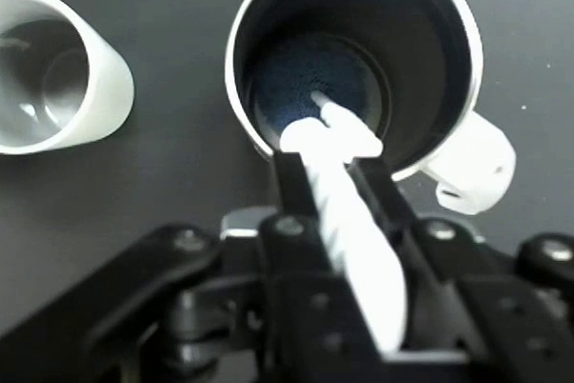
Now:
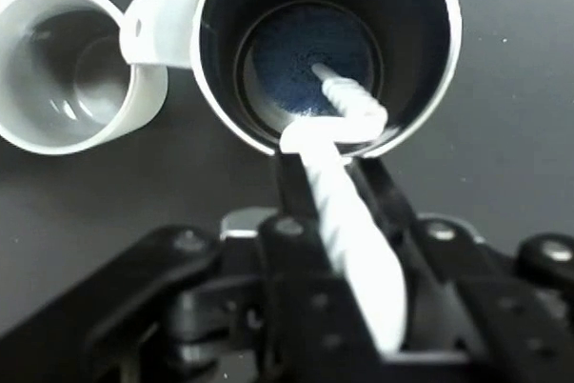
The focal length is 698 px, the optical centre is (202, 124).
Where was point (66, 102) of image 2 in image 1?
[32, 107]
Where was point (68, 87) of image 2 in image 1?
[35, 93]
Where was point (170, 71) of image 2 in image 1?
[137, 82]
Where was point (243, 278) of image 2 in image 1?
on the gripper
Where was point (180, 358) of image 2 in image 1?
on the gripper
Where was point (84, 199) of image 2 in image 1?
[52, 207]
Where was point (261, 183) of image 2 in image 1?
[224, 189]
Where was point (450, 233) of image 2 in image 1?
on the gripper
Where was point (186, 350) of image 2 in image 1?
on the gripper
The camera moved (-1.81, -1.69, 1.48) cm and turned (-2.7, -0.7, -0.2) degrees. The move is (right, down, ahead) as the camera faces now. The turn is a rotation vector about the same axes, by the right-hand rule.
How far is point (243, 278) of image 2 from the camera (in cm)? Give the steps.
Match in image 1: it moves with the camera, so can't triangulate
Depth by eye ≈ 12.1 cm
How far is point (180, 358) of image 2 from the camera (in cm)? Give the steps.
Match in image 1: it moves with the camera, so can't triangulate
Depth by eye ≈ 12.3 cm
